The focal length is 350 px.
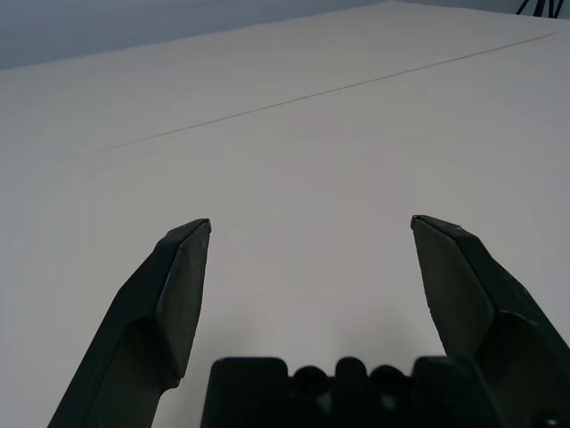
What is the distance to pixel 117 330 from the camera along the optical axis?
71mm

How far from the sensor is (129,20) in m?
0.69

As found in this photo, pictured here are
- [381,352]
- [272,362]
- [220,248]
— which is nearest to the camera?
[272,362]

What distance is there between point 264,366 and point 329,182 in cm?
24.4

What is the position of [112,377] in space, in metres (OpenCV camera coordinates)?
(-0.032, 0.030, 0.066)

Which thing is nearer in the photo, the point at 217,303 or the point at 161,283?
the point at 161,283

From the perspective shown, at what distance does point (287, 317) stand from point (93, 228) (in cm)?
17.7

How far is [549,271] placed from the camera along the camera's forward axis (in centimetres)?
20.8

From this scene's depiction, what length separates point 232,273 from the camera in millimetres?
231

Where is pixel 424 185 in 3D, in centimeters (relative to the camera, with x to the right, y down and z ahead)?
(11.2, -2.5, 28.3)

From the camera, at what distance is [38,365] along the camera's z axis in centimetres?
18.9

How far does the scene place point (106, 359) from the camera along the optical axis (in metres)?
0.07

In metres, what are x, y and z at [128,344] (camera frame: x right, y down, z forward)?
(-0.032, 0.026, 0.072)

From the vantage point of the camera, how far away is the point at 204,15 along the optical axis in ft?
2.42

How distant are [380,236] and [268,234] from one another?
7.9 centimetres

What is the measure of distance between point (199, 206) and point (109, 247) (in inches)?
2.89

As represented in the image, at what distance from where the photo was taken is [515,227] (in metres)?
0.24

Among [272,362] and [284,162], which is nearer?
[272,362]

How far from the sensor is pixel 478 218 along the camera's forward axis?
0.25m

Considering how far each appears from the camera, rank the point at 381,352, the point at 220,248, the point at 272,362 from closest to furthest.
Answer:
the point at 272,362
the point at 381,352
the point at 220,248

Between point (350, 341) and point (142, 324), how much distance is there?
13.5cm

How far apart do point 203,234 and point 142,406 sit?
54 millimetres

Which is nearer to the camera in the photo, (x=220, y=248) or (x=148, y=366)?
(x=148, y=366)
